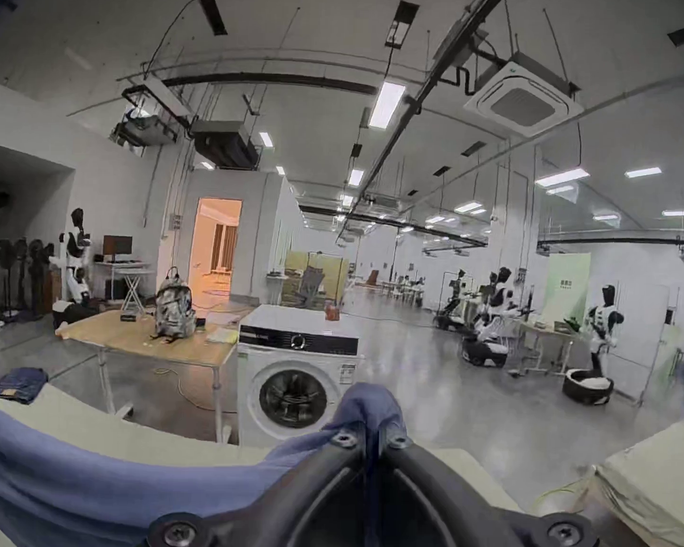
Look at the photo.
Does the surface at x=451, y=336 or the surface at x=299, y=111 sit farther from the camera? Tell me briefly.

It would be the surface at x=299, y=111.

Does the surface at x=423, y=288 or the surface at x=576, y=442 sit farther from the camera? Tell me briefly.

It would be the surface at x=423, y=288.

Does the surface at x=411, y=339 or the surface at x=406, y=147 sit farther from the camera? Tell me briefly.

It would be the surface at x=406, y=147.

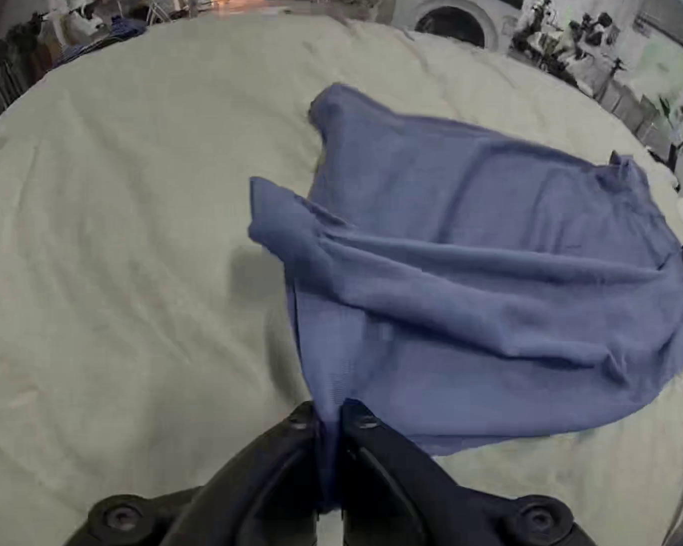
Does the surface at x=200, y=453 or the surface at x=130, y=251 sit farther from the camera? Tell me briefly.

It would be the surface at x=130, y=251.

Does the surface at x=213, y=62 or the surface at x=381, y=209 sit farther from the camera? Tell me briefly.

It would be the surface at x=213, y=62.

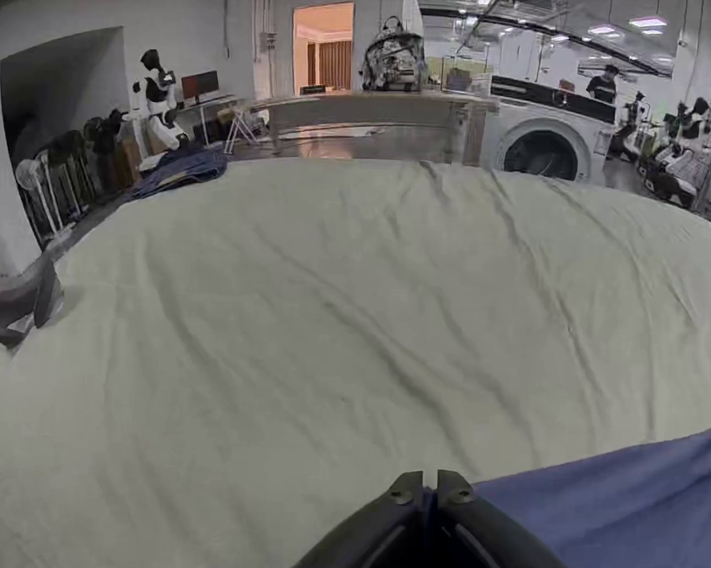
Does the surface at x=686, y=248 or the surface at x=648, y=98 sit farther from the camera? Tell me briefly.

It would be the surface at x=648, y=98.

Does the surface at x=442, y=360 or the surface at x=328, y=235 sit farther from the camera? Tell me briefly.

It would be the surface at x=328, y=235.

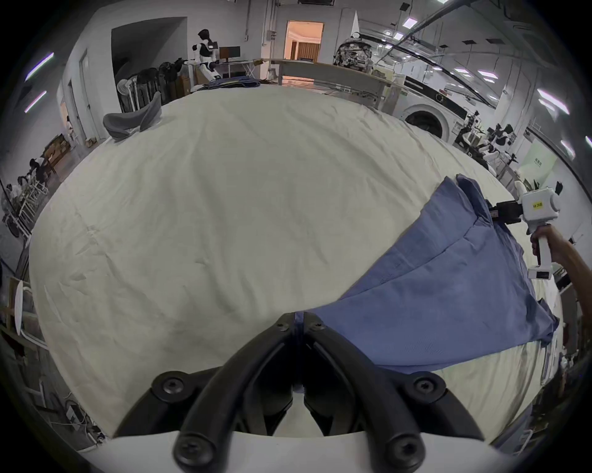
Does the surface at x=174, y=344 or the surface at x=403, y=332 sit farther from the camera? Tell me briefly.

It would be the surface at x=403, y=332.

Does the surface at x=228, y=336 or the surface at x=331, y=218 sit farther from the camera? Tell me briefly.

It would be the surface at x=331, y=218.

